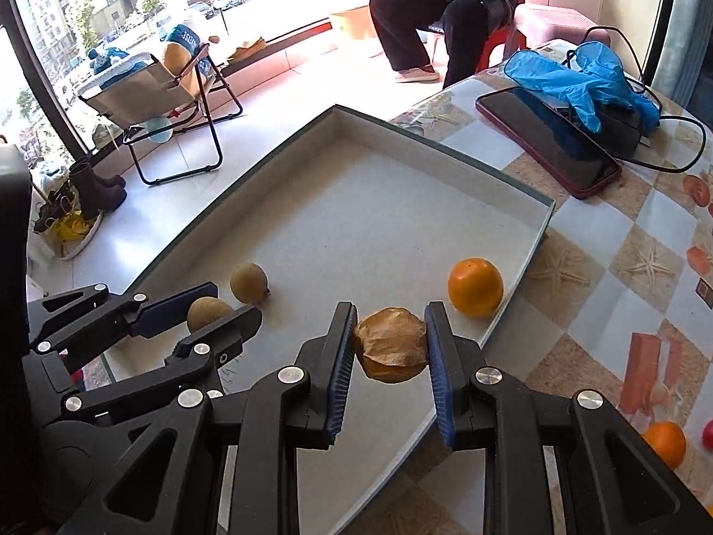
[request] how far and which way, in camera directions (left/right, up/down, forward/back), is the worktop at (659, 268) from the husked fruit at (392, 345)?
[reply] 21.9 cm right, 0.6 cm up, 9.9 cm forward.
[request] How far should the worktop at (659, 268) move left/right, up/down and forward/back, in the camera's frame, to reach where the orange at (476, 287) is?
[reply] 17.2 cm left, 0.0 cm down, 2.4 cm back.
[request] if the fingers only open to 6 cm, is the orange at (476, 287) too wide for them?
[reply] No.
